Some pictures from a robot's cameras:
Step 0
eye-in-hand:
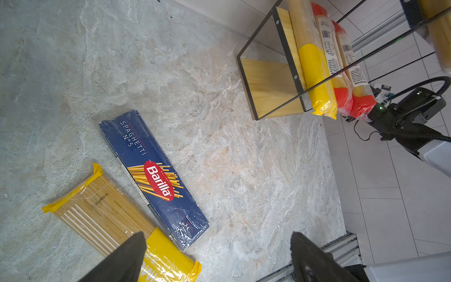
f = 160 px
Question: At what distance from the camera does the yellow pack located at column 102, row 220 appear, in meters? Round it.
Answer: Somewhere near 0.26 meters.

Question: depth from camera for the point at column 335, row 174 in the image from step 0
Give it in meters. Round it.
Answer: It's 0.76 meters away.

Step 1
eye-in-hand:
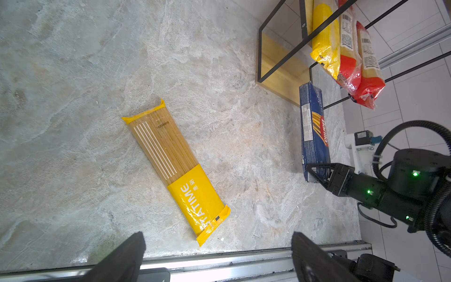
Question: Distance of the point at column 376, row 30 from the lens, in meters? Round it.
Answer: Roughly 0.64 meters.

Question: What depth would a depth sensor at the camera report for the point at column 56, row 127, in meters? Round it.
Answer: I'd say 0.25 meters.

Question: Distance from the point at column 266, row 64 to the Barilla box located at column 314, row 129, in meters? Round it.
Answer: Around 0.26 meters, point to point.

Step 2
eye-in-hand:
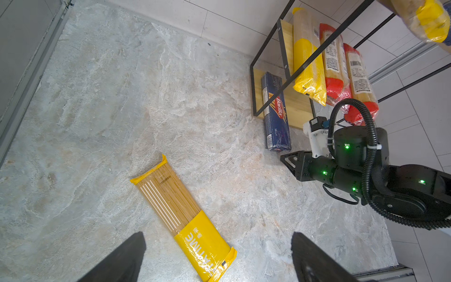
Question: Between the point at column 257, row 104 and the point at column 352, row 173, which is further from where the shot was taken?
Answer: The point at column 257, row 104, I'd say.

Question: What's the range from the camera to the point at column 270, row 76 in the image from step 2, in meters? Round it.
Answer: 0.57 meters or so.

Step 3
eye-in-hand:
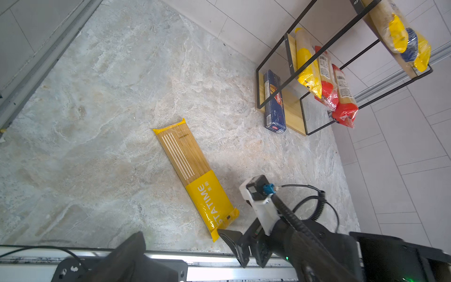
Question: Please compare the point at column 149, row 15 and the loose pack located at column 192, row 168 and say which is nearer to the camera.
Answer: The loose pack located at column 192, row 168, by the look of it.

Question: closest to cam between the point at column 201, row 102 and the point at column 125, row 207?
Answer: The point at column 125, row 207, I think.

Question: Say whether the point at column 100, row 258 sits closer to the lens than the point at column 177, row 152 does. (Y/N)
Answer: Y

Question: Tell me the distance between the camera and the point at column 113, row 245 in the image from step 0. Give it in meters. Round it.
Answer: It's about 0.26 meters away.

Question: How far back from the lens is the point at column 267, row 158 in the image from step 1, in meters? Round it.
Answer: The camera is 0.47 meters from the point at column 267, row 158 in the image from step 1.

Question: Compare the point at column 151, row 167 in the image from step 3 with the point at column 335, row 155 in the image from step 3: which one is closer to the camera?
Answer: The point at column 151, row 167 in the image from step 3, I think.

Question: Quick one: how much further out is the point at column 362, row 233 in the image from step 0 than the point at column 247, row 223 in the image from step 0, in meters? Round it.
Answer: The point at column 362, row 233 in the image from step 0 sits 0.23 meters further back.

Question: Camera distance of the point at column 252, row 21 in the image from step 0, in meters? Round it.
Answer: The camera is 0.56 meters from the point at column 252, row 21 in the image from step 0.

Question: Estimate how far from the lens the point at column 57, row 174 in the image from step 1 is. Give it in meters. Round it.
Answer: About 0.24 meters.

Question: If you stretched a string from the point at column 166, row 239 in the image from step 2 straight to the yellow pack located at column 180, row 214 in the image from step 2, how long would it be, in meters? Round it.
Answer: About 0.06 meters.

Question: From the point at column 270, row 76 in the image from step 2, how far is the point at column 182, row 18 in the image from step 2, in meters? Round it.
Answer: My estimate is 0.35 meters.

